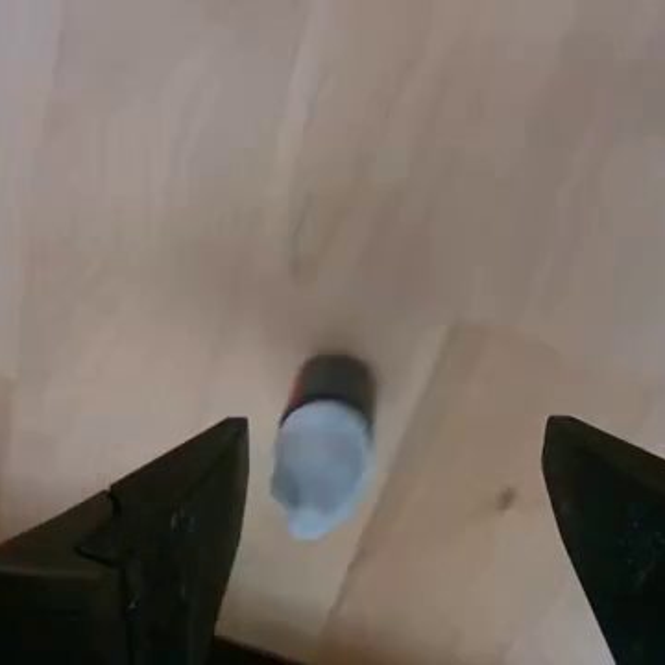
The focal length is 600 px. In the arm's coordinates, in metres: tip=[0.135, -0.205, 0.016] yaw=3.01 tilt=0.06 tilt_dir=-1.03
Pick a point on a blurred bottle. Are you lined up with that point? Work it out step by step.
Blurred bottle: at (322, 449)
Spot straight below the gripper: (373, 401)
Error right in the picture: about -0.010 m
Error up in the picture: about 0.004 m
Picture right, in the arm's axes = (cos(yaw), sin(yaw)) = (cos(3.01), sin(3.01)) = (-0.991, 0.131)
Picture up, in the arm's axes = (-sin(yaw), cos(yaw)) = (-0.131, -0.991)
Move = error right * picture right + error up * picture up = -0.010 * (-0.991, 0.131) + 0.004 * (-0.131, -0.991) = (0.009, -0.005) m
Goal = tip + move = (0.135, -0.205) + (0.009, -0.005) = (0.144, -0.210) m
Length of the move = sqrt(0.009^2 + (-0.005)^2) = 0.010 m
Lined up (within 0.02 m)? 0.010 < 0.02, so yes
